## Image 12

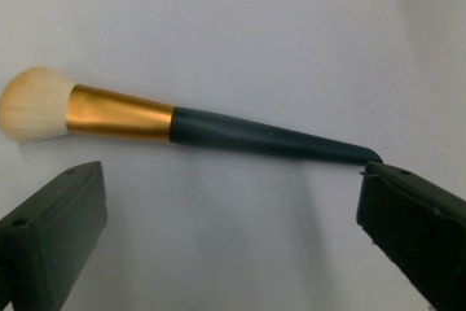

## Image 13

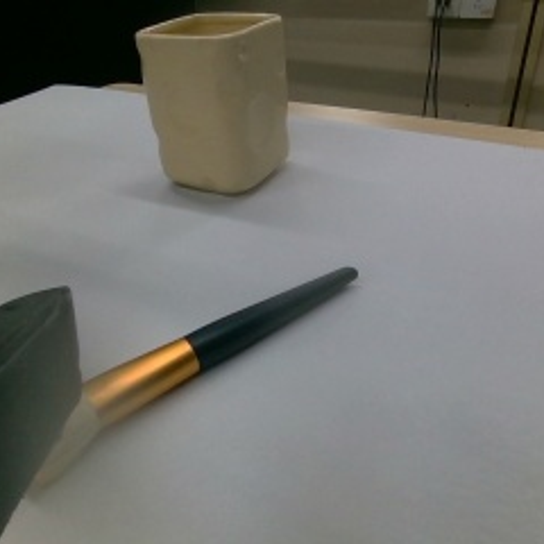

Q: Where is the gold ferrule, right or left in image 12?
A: left
